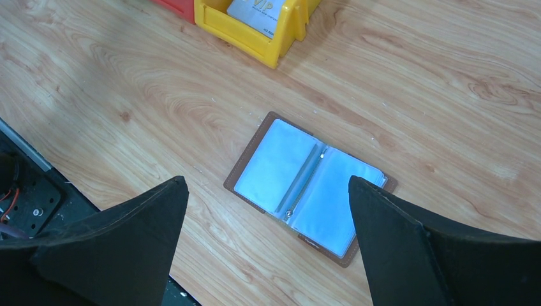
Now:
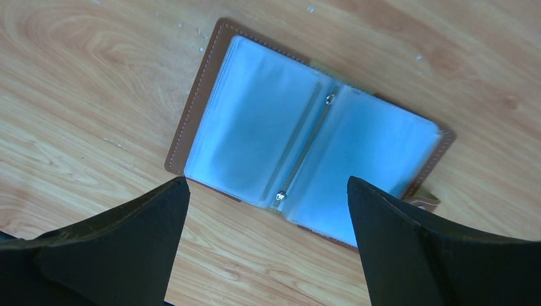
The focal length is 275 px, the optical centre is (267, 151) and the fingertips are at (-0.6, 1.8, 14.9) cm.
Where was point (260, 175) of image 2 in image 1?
[278, 194]
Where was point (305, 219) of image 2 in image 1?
[302, 229]
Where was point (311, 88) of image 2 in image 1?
[312, 147]
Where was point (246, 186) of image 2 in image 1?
[269, 201]
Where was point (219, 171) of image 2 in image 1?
[255, 190]
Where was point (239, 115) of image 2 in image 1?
[271, 158]
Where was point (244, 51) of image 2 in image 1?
[279, 126]
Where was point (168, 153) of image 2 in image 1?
[226, 179]
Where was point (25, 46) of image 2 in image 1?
[174, 117]
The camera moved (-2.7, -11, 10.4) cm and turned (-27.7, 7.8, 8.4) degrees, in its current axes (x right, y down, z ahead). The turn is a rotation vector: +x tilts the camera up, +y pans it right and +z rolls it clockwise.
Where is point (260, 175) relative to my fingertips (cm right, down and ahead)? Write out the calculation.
Same point in image 1: (278, 194)
Lens distortion: small
With the camera's turn undone = (278, 194) rotated by (27.7, -7.8, -8.4) degrees = (236, 58)
Disparity in y = 58 − 175 = -117 px
Pixels from centre = 58 − 151 = -93 px
Depth = (focal length × move down − pixels from centre × move ahead) / disparity = (275 × (-11) − (-93) × 10.4) / (-117) = (-3025 − (-967.2)) / (-117) = -2057.8 / (-117) = 17.6 cm
Right of the camera = (x − centre x) × depth / focal length = (260 − 267) × 17.6 / 275 = -0.4 cm
Down from the camera = (y − centre y) × depth / focal length = (175 − 151) × 17.6 / 275 = 1.5 cm
Offset = (right, down, depth) − fingertips = (-0.4, 1.5, 17.6) − (-0.6, 1.8, 14.9) = (0.2, -0.3, 2.7) cm
Between the fingers? no
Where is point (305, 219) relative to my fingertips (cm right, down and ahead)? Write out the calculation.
Same point in image 1: (302, 229)
Lens distortion: small
With the camera's turn undone = (302, 229) rotated by (27.7, -7.8, -8.4) degrees = (265, 90)
Disparity in y = 90 − 219 = -129 px
Pixels from centre = 90 − 151 = -61 px
Depth = (focal length × move down − pixels from centre × move ahead) / disparity = (275 × (-11) − (-61) × 10.4) / (-129) = (-3025 − (-634.4)) / (-129) = -2390.6 / (-129) = 18.5 cm
Right of the camera = (x − centre x) × depth / focal length = (305 − 267) × 18.5 / 275 = 2.6 cm
Down from the camera = (y − centre y) × depth / focal length = (219 − 151) × 18.5 / 275 = 4.6 cm
Offset = (right, down, depth) − fingertips = (2.6, 4.6, 18.5) − (-0.6, 1.8, 14.9) = (3.2, 2.8, 3.6) cm
Between the fingers? no
